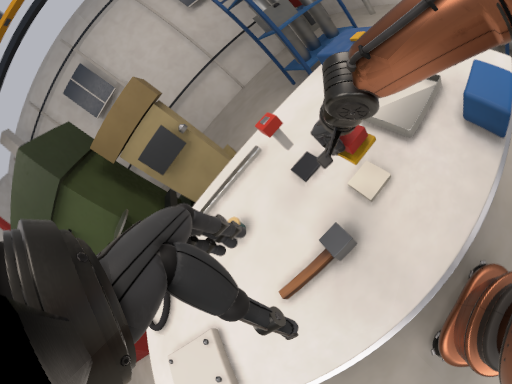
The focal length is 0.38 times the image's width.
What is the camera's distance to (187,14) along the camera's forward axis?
311.7 centimetres

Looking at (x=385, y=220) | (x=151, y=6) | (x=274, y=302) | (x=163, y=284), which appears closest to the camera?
(x=163, y=284)

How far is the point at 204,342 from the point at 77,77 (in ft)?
18.13

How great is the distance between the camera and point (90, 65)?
2.77 meters

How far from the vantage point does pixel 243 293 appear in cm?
8.8

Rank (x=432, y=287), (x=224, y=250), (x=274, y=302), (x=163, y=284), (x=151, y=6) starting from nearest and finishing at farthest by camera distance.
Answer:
(x=163, y=284), (x=224, y=250), (x=432, y=287), (x=274, y=302), (x=151, y=6)

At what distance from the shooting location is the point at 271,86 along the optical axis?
3.44 meters

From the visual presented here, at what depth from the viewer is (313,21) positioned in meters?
3.58

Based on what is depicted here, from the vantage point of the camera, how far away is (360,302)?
336mm

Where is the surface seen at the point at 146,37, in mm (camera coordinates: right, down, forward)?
(-2574, -3632, 3064)

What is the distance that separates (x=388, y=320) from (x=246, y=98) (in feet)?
14.51

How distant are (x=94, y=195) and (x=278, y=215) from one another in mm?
1912

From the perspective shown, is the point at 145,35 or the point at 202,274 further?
the point at 145,35

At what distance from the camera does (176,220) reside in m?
0.09

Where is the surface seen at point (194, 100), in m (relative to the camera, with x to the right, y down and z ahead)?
(-1.548, -2.303, 4.390)

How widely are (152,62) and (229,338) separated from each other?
519.4 centimetres

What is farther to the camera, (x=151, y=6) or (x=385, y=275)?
(x=151, y=6)

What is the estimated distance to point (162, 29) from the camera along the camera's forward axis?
3112 mm

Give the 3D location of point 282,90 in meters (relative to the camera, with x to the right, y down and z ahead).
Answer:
(0.455, -1.742, 3.029)

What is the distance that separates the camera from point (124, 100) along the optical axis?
1507 mm

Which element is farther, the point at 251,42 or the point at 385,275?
the point at 251,42

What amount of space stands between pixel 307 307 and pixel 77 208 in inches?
83.65

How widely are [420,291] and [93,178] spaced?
256.9 centimetres
